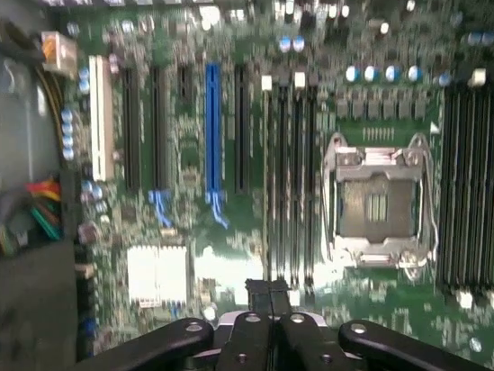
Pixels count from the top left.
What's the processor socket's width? 7.6 centimeters.
